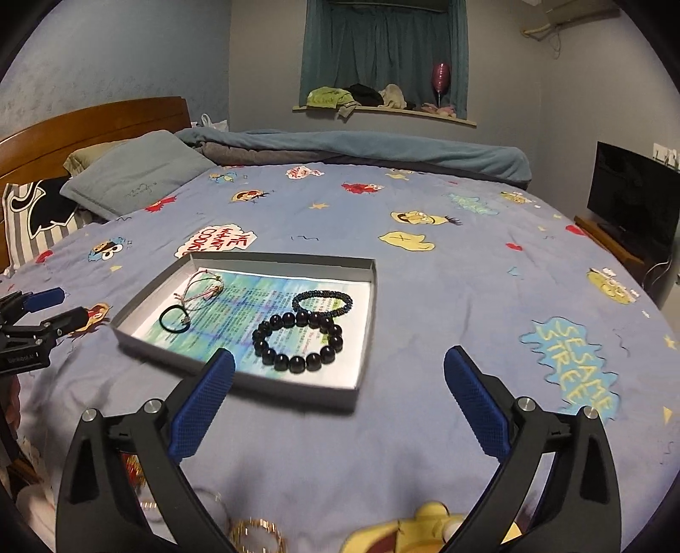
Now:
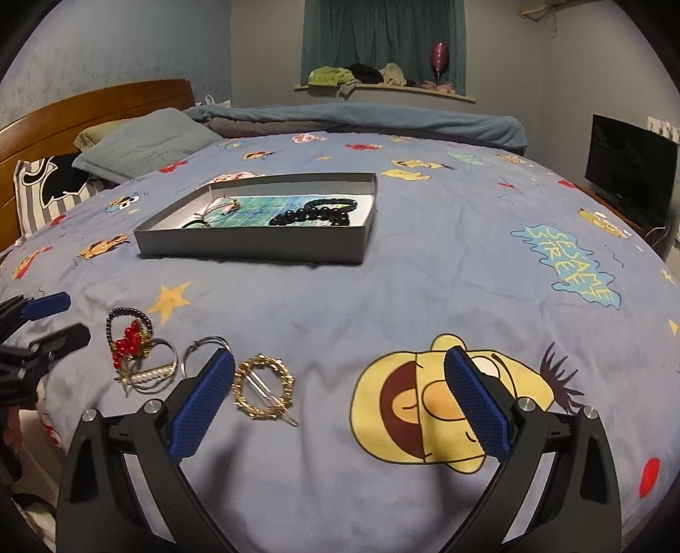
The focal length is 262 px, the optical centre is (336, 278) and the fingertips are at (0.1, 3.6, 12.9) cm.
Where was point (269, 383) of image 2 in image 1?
[264, 540]
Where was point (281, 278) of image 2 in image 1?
[267, 427]
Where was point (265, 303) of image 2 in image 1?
[251, 461]
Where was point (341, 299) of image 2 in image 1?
[330, 466]
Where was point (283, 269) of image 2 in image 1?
[269, 413]
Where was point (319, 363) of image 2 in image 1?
[309, 533]
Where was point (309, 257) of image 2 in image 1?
[297, 399]
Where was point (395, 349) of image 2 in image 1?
[380, 520]
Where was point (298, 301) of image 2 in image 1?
[285, 464]
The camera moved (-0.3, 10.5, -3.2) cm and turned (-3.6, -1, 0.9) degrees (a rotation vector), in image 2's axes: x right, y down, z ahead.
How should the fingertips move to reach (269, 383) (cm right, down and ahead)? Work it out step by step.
In image 1: (264, 540)
Lens distortion: too large to triangulate
Estimated depth ≈ 14.5 cm
Right of the camera ≈ -4.0 cm
Down from the camera ≈ 6.3 cm
Offset = (right, down, depth) − fingertips = (-4.0, 6.3, 14.5) − (0.1, 3.6, 12.9) = (-4.1, 2.7, 1.6) cm
Between the fingers? no
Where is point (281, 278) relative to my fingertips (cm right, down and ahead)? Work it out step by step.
In image 1: (267, 427)
Lens distortion: too large to triangulate
Estimated depth ≈ 21.3 cm
Right of the camera = (x − centre x) × depth ÷ focal length = (281 − 336) × 21.3 ÷ 262 = -4.5 cm
Down from the camera = (y − centre y) × depth ÷ focal length = (278 − 278) × 21.3 ÷ 262 = 0.0 cm
Offset = (right, down, depth) − fingertips = (-4.5, 0.0, 21.3) − (0.1, 3.6, 12.9) = (-4.6, -3.6, 8.4) cm
Between the fingers? no
